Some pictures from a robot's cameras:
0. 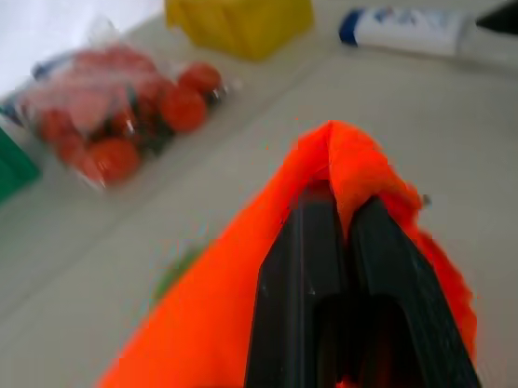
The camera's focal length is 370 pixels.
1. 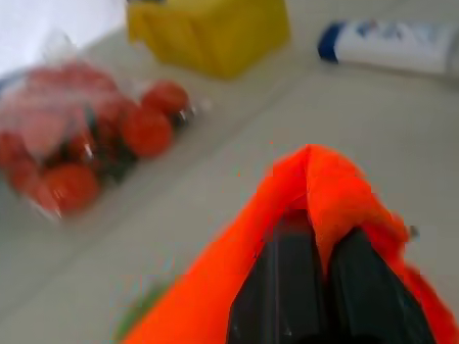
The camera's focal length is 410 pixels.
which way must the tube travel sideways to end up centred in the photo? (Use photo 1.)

left

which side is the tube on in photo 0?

right

